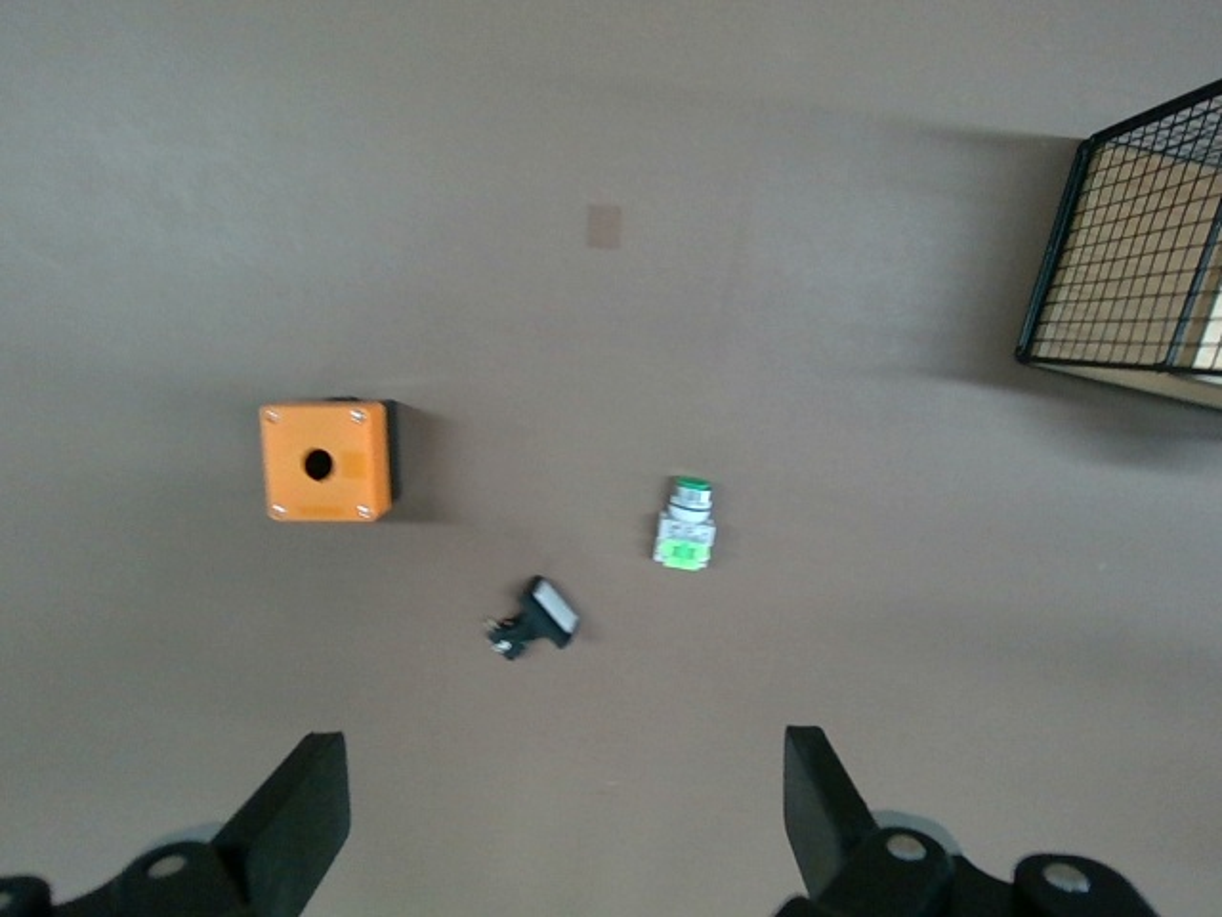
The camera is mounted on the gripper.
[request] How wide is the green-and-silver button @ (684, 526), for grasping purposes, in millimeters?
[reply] About 40 mm.
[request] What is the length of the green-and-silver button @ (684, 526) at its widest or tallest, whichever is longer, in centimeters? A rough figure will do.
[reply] About 7 cm.
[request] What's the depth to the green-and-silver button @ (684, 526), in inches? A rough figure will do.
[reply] About 21 in.
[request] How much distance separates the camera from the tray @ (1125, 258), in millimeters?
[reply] About 452 mm.
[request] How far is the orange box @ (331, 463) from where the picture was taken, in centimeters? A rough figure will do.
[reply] About 50 cm.
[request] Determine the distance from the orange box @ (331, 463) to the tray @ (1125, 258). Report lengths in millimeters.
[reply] About 524 mm.
